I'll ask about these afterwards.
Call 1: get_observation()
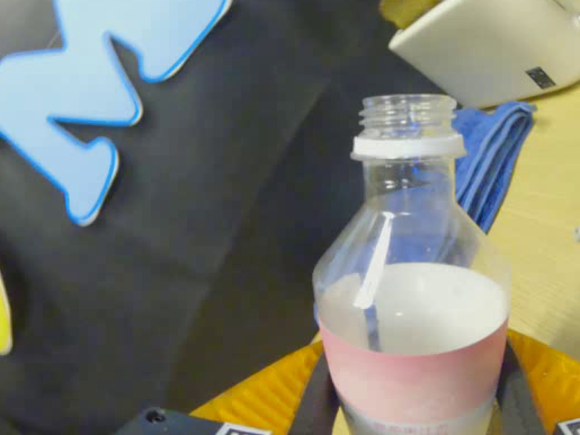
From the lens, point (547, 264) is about 7.5 inches away.
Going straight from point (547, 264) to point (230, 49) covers 18.7 inches.
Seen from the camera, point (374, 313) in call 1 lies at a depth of 3.4 inches.
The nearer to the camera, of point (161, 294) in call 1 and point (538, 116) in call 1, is point (538, 116) in call 1.
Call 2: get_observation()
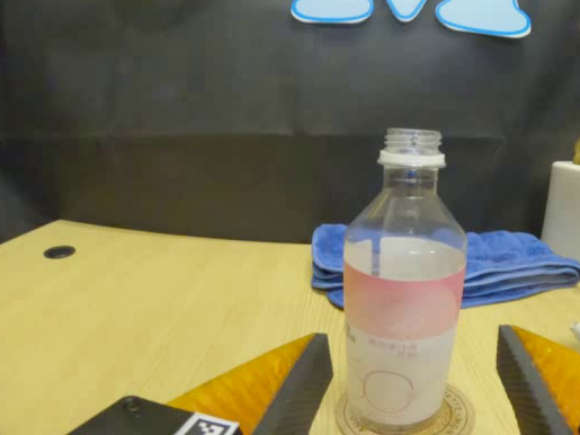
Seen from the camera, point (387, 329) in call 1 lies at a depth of 3.3 inches.
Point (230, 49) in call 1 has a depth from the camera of 17.8 inches.
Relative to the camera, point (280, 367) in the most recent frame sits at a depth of 4.4 inches.
